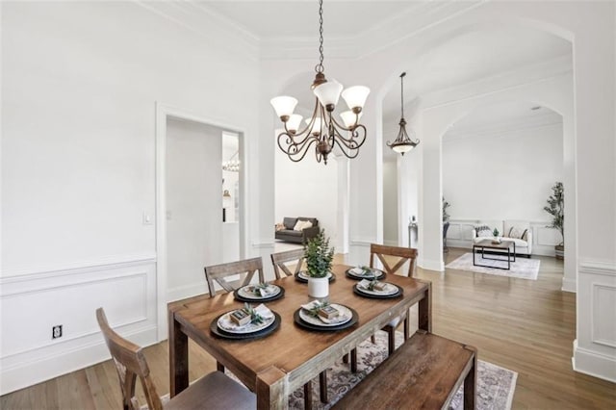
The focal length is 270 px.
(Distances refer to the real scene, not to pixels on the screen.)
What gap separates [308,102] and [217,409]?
4.80 metres

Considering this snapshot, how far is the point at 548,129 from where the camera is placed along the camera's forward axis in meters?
6.44

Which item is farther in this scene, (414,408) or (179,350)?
(179,350)

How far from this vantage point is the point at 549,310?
11.0ft

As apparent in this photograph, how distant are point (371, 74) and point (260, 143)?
1.63 metres

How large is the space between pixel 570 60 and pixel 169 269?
20.8 ft

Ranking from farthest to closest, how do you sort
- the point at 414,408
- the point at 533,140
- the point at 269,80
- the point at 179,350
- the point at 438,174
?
the point at 533,140 > the point at 438,174 > the point at 269,80 > the point at 179,350 > the point at 414,408

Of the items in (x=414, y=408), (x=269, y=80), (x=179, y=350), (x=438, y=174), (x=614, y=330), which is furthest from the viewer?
(x=438, y=174)

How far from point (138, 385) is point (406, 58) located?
3977mm

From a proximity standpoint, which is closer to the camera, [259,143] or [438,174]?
[259,143]

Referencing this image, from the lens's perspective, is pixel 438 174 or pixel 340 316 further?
pixel 438 174

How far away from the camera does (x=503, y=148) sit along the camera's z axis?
7074mm

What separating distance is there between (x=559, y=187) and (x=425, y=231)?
371cm

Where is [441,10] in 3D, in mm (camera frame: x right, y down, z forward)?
(1363, -1992, 2740)

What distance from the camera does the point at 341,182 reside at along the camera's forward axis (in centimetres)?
739

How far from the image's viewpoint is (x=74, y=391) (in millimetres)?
1945

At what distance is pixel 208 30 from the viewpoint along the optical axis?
296 centimetres

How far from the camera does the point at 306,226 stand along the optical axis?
8.37 m

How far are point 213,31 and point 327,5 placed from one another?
4.22ft

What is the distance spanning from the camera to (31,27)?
6.63 ft

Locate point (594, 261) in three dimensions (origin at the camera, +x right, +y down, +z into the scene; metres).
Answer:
(2.23, 0.44, 2.09)

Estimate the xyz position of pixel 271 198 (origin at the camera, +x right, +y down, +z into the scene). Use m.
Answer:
(-0.47, -0.08, 3.52)

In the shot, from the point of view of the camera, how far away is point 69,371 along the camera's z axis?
2152mm
